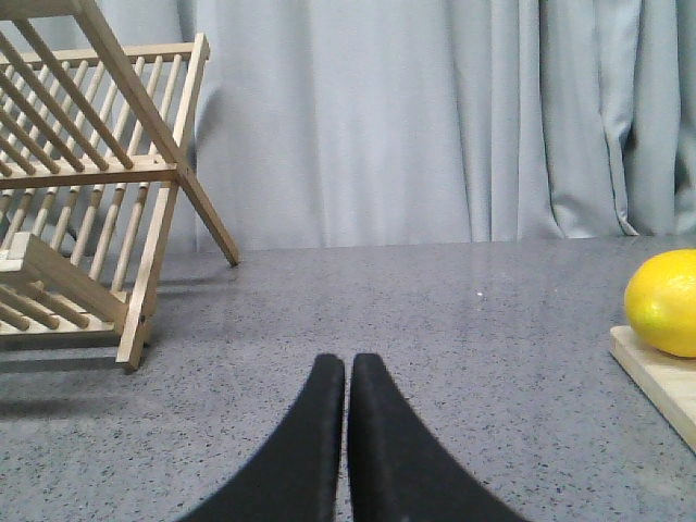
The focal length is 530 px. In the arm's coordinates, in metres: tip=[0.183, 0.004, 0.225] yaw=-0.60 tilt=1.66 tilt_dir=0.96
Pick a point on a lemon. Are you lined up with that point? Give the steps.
Lemon: at (660, 290)
Where the gripper would land if lowered straight down: below the picture
Offset right in the picture ≈ 0.185 m
Offset up in the picture ≈ 0.195 m
Picture right, in the arm's axes = (cos(yaw), sin(yaw)) = (cos(-0.60), sin(-0.60)) = (0.825, -0.565)
Picture up, in the arm's axes = (-sin(yaw), cos(yaw)) = (0.565, 0.825)
Move = offset right * picture right + offset up * picture up = 0.185 * (0.825, -0.565) + 0.195 * (0.565, 0.825) = (0.263, 0.056) m
New position = tip + move = (0.183, 0.004) + (0.263, 0.056) = (0.446, 0.060) m
Distance to move = sqrt(0.263^2 + 0.056^2) = 0.269 m
Lined up (within 0.02 m)? 0.269 >= 0.02, so no
